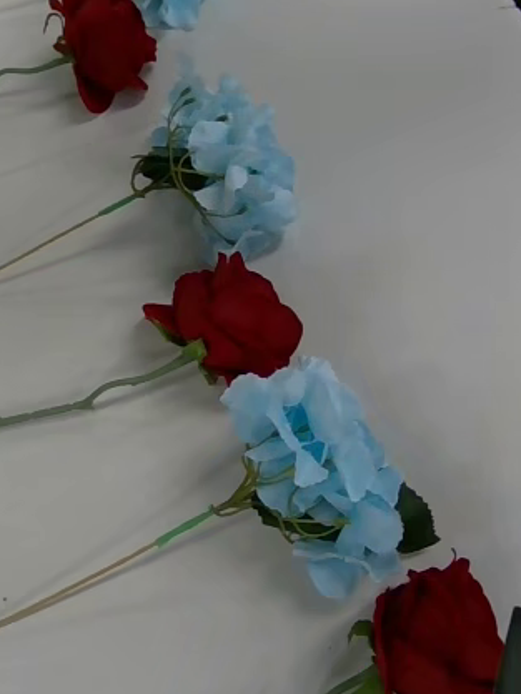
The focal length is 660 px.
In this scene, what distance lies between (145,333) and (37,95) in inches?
9.23

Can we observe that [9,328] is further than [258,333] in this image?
Yes

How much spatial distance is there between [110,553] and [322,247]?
0.825 ft

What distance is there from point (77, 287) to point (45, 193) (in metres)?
0.086

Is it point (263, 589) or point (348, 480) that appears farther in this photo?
point (263, 589)

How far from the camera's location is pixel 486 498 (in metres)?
0.419

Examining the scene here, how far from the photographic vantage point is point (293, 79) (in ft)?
1.695

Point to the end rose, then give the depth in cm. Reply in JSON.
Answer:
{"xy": [438, 649], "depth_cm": 34.2}

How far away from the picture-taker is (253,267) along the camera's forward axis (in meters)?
0.470

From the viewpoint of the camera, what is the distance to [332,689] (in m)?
0.388

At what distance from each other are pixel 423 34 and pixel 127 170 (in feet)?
0.872

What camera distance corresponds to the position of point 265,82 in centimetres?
51.7

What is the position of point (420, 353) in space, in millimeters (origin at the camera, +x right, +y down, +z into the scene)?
(106, 4, 447)

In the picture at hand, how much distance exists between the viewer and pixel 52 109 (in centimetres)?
51.6

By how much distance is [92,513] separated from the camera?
1.384 ft

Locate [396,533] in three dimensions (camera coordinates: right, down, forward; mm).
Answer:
(71, 97, 353)

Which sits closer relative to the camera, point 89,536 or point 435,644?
point 435,644

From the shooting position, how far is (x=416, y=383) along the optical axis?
441mm
